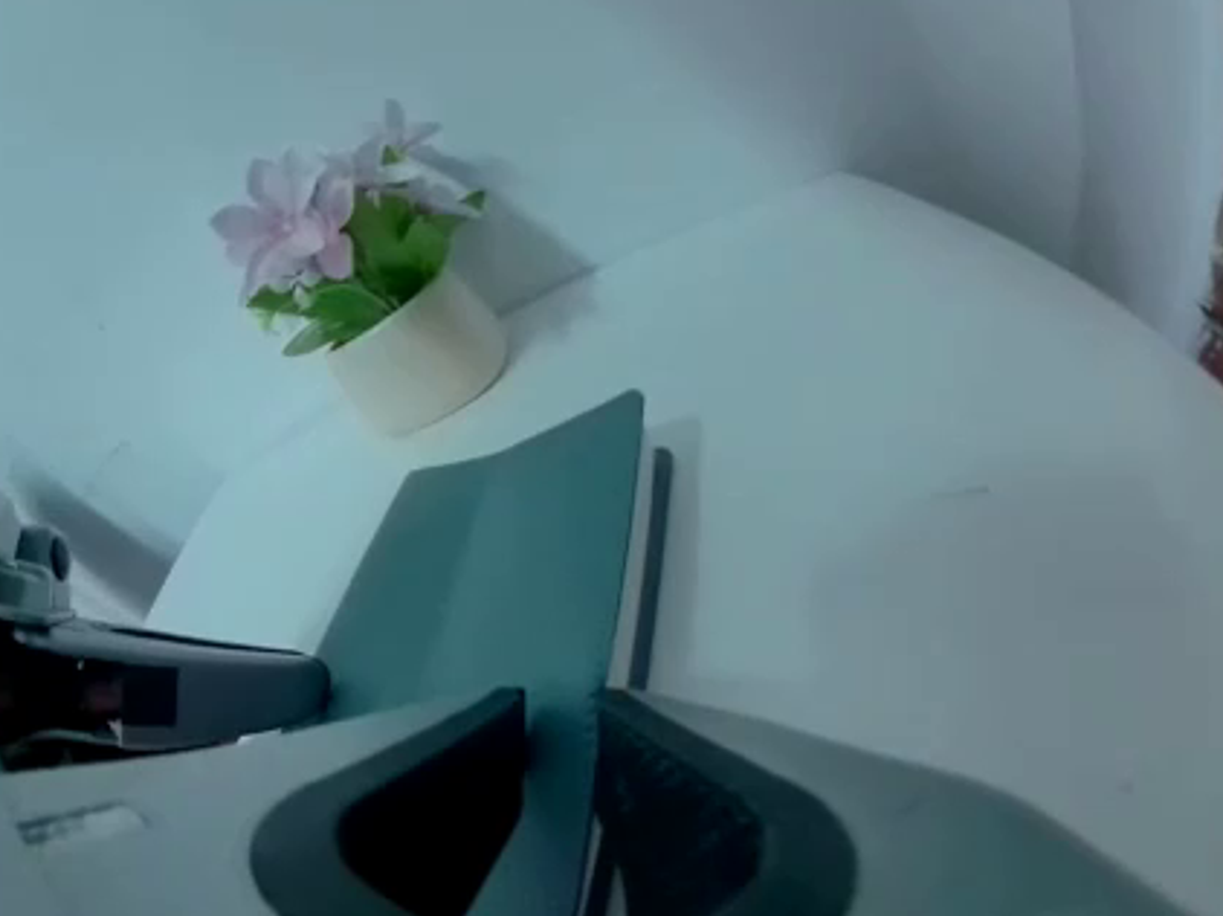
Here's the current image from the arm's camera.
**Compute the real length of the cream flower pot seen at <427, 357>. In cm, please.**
12.1 cm or so.

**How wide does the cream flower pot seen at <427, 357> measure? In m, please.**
That'd be about 0.074 m.

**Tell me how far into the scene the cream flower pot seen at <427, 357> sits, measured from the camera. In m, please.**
0.275 m or so.

